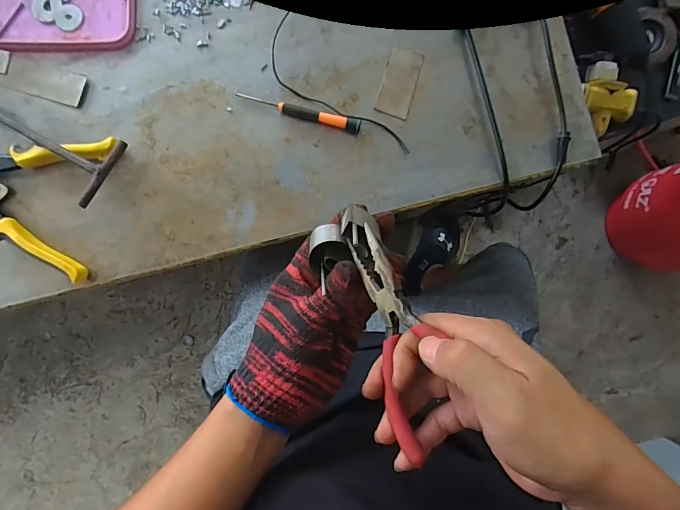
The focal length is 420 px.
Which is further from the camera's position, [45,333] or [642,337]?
[642,337]

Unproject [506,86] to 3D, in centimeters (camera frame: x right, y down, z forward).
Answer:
(20.0, -20.2, 50.8)

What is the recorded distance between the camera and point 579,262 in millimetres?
1292

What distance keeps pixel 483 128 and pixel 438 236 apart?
2.304 feet

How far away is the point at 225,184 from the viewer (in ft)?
1.583

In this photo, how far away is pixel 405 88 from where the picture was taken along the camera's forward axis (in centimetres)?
49.8

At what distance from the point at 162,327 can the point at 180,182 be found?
846mm

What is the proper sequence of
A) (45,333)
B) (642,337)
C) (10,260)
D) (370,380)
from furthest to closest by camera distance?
(642,337) → (45,333) → (10,260) → (370,380)

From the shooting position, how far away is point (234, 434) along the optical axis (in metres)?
0.298

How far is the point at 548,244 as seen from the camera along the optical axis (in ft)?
4.180

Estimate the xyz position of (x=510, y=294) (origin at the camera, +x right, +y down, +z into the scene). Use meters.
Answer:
(0.244, 0.057, 0.604)

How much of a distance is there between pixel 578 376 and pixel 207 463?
129.9cm

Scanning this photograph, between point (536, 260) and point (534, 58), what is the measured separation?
87.7 cm

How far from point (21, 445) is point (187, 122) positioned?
1.203 m

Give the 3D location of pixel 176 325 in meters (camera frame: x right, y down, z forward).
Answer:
(-0.466, 0.202, 1.209)

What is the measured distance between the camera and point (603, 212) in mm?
1283

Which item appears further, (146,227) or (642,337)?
(642,337)

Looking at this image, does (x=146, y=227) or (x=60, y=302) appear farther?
(x=60, y=302)

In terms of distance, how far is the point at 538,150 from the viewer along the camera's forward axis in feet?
1.652

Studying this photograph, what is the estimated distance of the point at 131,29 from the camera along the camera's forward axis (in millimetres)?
482

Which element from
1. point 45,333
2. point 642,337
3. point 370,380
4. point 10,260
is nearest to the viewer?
point 370,380

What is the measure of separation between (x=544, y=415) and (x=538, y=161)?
0.383 meters

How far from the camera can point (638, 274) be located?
128.1cm
